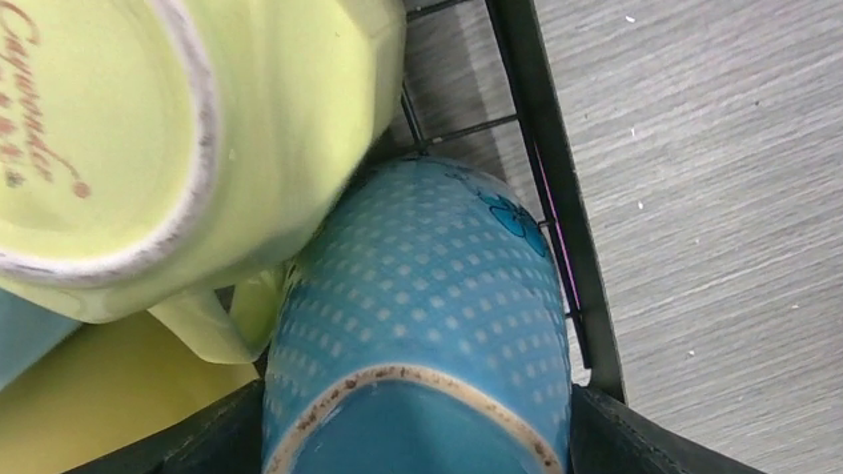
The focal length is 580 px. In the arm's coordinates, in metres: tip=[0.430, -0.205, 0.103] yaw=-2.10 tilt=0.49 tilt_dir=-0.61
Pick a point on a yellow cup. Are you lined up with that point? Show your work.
Yellow cup: pixel (119, 143)
Where the gripper would land: (421, 392)
Error right in the image: about -0.037 m
Error up in the image: about 0.067 m
Image right, in the arm's axes = (cos(yaw), sin(yaw)) = (cos(-2.10), sin(-2.10)) = (-0.505, -0.863)
Image up, in the arm's axes = (-sin(yaw), cos(yaw)) = (0.863, -0.505)
Move = error right * image right + error up * image up = -0.037 * (-0.505, -0.863) + 0.067 * (0.863, -0.505) = (0.077, -0.002) m
Target = tip + move = (0.430, -0.205) + (0.077, -0.002) = (0.507, -0.207) m
Distance to move = sqrt(0.077^2 + (-0.002)^2) = 0.077 m
Lined up (within 0.02 m)? 0.077 >= 0.02, so no
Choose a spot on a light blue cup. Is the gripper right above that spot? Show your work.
Light blue cup: pixel (417, 406)
Where the gripper would land: (421, 392)
Error right in the image: about -0.001 m
Error up in the image: about 0.021 m (measured parallel to the ground, though from here the point appears below the landing spot)
Image right, in the arm's axes = (cos(yaw), sin(yaw)) = (cos(-2.10), sin(-2.10)) = (-0.505, -0.863)
Image up, in the arm's axes = (-sin(yaw), cos(yaw)) = (0.863, -0.505)
Move = error right * image right + error up * image up = -0.001 * (-0.505, -0.863) + 0.021 * (0.863, -0.505) = (0.019, -0.010) m
Target = tip + move = (0.430, -0.205) + (0.019, -0.010) = (0.449, -0.215) m
Distance to move = sqrt(0.019^2 + (-0.010)^2) = 0.021 m
Lined up (within 0.02 m)? 0.021 >= 0.02, so no
